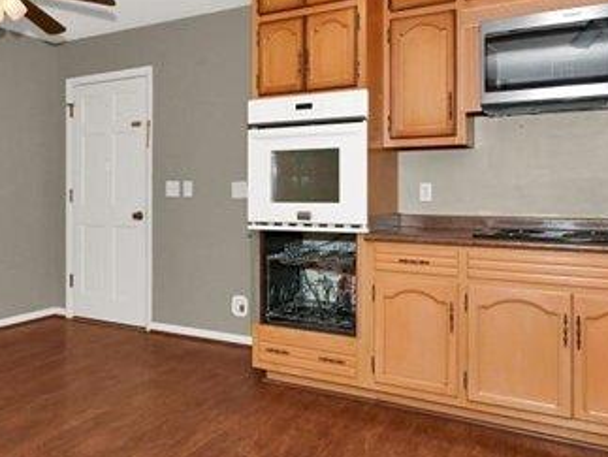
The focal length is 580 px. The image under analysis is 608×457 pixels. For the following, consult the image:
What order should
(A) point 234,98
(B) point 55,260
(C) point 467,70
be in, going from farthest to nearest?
1. (B) point 55,260
2. (A) point 234,98
3. (C) point 467,70

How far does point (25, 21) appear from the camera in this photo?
4253 millimetres

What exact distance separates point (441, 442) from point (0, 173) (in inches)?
150

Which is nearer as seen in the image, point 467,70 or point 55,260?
point 467,70

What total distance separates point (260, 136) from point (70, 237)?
2545 millimetres

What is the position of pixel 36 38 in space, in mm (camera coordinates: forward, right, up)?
(4725, -2310, 1641)

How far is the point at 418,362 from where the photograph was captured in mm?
3141

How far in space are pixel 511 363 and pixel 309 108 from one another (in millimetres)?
1647

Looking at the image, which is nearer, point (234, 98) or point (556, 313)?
point (556, 313)

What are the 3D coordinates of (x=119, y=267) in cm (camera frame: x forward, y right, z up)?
(479, -156, -33)

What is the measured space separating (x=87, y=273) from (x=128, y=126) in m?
1.35

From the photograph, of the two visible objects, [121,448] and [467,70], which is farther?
[467,70]

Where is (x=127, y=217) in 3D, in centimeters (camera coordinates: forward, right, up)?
(474, -149, 10)

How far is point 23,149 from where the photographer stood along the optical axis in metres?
4.69

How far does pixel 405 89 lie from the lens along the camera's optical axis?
10.9 ft

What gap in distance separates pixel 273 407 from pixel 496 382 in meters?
1.12

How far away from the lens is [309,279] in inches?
145

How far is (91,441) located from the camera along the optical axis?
267 cm

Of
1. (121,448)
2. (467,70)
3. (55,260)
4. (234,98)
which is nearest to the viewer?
(121,448)

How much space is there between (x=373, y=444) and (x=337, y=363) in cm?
62

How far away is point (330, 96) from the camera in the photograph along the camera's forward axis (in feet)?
10.4

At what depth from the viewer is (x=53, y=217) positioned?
498cm

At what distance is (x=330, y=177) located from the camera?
325cm
